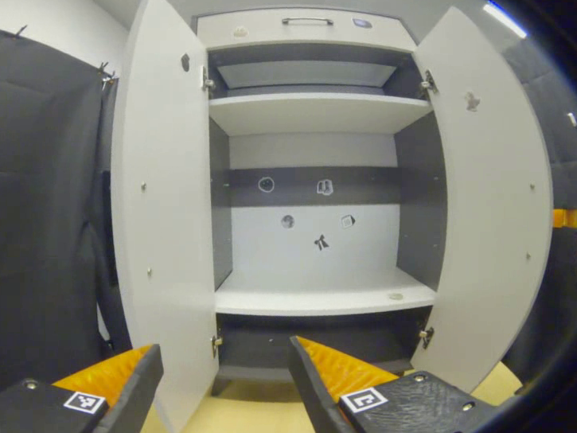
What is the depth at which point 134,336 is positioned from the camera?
0.19m

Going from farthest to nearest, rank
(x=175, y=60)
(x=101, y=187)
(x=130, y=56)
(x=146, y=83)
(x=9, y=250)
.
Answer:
(x=101, y=187)
(x=9, y=250)
(x=175, y=60)
(x=146, y=83)
(x=130, y=56)

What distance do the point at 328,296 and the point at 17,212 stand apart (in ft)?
3.34

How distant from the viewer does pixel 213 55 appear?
45.8 cm

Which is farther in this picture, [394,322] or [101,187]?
[101,187]

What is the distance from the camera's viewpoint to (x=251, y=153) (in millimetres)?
716

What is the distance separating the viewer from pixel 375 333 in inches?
26.39

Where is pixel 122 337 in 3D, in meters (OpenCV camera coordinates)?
(-0.700, 0.633, 0.842)

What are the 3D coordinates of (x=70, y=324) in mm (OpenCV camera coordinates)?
(-813, 500, 634)

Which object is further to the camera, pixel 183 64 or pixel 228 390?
pixel 228 390

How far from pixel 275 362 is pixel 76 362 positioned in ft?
2.80

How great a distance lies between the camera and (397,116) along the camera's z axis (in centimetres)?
54.3

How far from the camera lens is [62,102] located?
0.66m

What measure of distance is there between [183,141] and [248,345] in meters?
0.61

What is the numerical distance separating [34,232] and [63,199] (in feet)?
0.68

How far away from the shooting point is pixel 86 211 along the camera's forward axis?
818mm

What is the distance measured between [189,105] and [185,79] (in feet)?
0.17

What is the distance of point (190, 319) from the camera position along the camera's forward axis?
33.2 cm

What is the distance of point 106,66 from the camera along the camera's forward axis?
91.1cm

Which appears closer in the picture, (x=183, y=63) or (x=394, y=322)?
(x=183, y=63)

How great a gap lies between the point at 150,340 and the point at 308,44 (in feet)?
2.17

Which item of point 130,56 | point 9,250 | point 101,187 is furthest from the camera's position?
point 101,187

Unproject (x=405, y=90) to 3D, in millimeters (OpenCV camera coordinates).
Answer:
(329, -357, 536)
